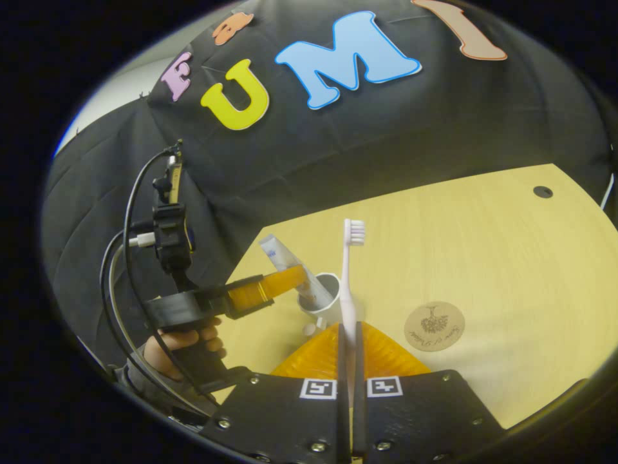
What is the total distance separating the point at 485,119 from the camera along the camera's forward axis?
298mm

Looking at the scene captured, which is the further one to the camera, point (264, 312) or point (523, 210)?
point (264, 312)

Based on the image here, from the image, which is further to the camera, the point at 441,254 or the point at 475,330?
the point at 441,254

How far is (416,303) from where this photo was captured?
288 millimetres

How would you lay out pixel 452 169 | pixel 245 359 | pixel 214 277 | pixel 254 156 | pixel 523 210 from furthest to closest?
pixel 214 277
pixel 254 156
pixel 452 169
pixel 245 359
pixel 523 210

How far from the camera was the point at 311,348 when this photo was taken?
104 mm

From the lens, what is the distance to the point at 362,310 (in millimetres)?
329

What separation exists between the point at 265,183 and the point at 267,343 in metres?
0.674

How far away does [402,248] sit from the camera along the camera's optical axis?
1.334ft

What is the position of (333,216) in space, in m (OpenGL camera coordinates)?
(0.079, 0.057, -0.683)

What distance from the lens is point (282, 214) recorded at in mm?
925

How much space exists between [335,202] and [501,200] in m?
0.556

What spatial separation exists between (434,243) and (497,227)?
14.5 centimetres

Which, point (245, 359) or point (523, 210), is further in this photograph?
point (245, 359)

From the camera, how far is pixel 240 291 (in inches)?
6.67

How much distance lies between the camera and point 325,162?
65.5cm

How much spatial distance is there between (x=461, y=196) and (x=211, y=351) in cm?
59.8

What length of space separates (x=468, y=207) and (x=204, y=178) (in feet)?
3.666

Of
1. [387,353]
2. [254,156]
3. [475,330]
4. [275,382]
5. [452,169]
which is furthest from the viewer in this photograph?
[254,156]

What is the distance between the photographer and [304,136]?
2.037 feet

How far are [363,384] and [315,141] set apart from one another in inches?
26.88

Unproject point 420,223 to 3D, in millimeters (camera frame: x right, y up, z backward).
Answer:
(257, 25, -434)

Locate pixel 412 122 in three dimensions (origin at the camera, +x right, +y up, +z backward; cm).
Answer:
(25.1, 33.0, -42.2)
